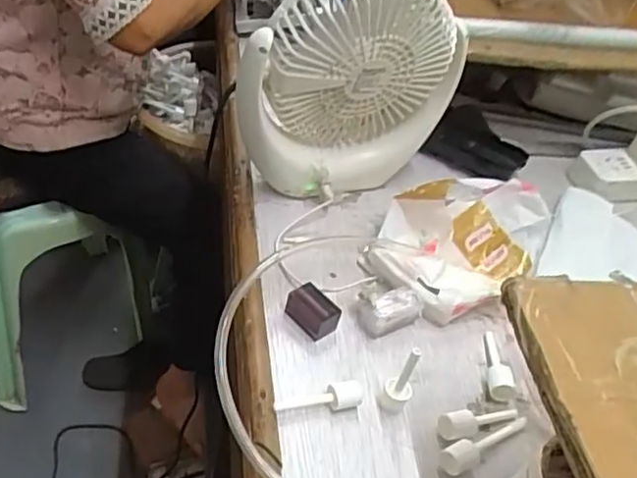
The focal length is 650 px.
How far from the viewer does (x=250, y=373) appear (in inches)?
18.84

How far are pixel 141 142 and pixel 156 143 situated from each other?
1.11 inches

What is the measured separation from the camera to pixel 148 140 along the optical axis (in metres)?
0.998

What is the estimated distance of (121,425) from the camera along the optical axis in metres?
1.167

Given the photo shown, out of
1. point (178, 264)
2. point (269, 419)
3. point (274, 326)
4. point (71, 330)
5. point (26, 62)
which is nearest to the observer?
point (269, 419)

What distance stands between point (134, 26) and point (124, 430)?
76.5 centimetres

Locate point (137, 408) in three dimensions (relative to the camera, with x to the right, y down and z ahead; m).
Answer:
(-0.340, 0.320, 1.179)

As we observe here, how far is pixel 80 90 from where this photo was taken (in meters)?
0.878

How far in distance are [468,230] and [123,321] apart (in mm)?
923

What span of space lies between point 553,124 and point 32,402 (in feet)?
3.280

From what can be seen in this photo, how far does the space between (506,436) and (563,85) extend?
0.497 metres

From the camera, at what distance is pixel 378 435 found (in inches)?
18.31

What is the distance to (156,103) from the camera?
3.280 feet

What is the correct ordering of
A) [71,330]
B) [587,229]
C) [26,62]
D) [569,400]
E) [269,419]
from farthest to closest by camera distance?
[71,330], [26,62], [587,229], [269,419], [569,400]

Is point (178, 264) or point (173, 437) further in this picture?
point (173, 437)

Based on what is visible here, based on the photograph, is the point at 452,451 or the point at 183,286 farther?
the point at 183,286

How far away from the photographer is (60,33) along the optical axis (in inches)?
31.73

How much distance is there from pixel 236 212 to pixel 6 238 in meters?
0.533

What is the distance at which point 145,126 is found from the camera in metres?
0.992

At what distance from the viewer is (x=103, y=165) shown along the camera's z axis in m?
0.893

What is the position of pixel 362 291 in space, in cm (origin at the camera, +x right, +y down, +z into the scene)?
(3.4, 4.2, 53.4)

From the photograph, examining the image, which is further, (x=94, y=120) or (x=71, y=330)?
(x=71, y=330)

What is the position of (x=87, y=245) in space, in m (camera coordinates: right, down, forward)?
(-0.545, 0.016, 1.472)
